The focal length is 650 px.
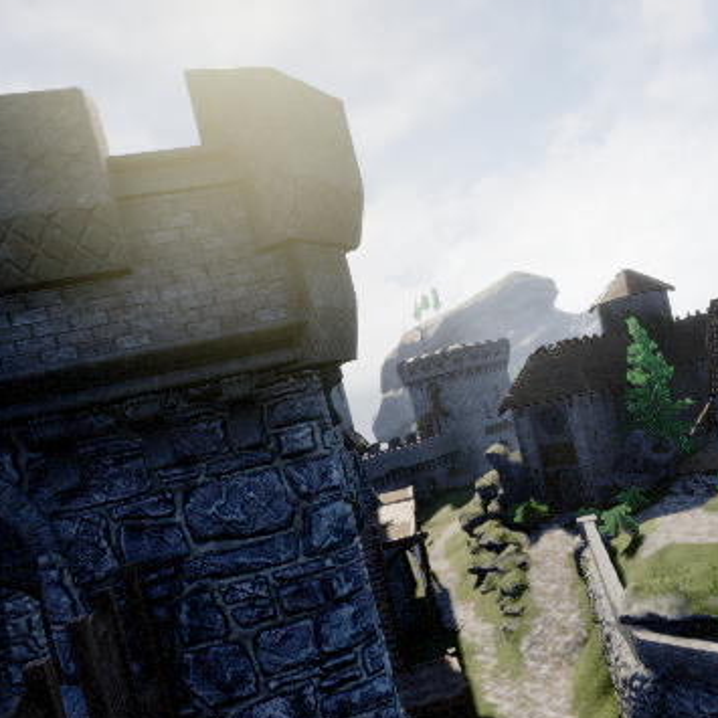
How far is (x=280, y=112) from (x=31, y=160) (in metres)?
2.51

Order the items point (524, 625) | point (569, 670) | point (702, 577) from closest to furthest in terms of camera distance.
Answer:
point (702, 577) < point (569, 670) < point (524, 625)

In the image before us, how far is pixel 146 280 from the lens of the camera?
7426 millimetres

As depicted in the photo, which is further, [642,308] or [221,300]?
[642,308]

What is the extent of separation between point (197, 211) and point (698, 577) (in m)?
20.9

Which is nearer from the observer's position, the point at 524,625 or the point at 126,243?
the point at 126,243

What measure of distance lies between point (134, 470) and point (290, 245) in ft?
10.3

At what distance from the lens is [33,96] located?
698 cm

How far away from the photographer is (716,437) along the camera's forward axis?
44113mm

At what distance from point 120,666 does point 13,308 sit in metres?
3.86

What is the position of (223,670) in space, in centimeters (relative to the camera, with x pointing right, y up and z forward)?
(-159, -370, 749)

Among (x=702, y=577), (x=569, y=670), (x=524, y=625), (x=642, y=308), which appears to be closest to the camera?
(x=702, y=577)

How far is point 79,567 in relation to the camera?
7389 mm

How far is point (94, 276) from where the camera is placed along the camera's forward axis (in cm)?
715

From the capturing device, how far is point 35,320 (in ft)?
23.6

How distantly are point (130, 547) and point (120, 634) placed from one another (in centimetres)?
198

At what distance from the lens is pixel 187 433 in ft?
25.4

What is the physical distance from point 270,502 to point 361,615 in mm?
1841

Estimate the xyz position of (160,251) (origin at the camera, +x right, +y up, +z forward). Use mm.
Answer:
(-2145, 1132, 7488)

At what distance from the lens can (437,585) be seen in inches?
1616

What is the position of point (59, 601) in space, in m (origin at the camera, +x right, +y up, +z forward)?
(-3.24, -2.67, 7.14)

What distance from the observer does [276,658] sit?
7602 millimetres

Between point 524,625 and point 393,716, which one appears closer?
point 393,716
